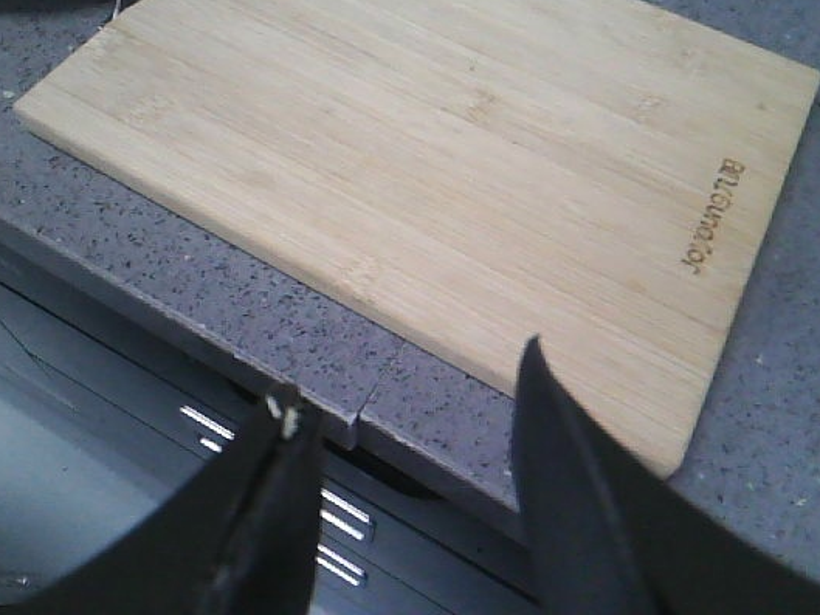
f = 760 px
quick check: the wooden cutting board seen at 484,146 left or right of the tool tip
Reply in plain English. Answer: Relative to the end effector, the wooden cutting board seen at 484,146 falls on the right.
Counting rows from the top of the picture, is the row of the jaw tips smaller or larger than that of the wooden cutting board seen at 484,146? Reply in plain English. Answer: The row number is larger for the jaw tips.
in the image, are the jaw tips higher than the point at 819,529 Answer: Yes.
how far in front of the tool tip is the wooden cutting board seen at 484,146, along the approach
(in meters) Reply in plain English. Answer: Measured along the approach axis, the fingertips are short of the wooden cutting board seen at 484,146 by 0.256 m.
